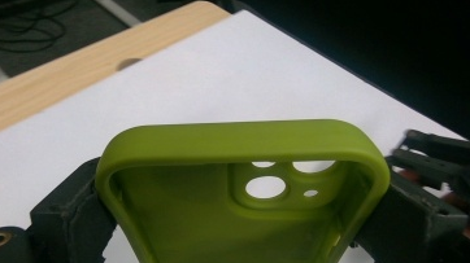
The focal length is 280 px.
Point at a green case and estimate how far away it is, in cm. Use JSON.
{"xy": [236, 249], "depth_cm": 10.2}
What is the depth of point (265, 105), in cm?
38.3
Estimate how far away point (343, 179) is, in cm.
8.1
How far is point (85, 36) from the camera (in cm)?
145.4
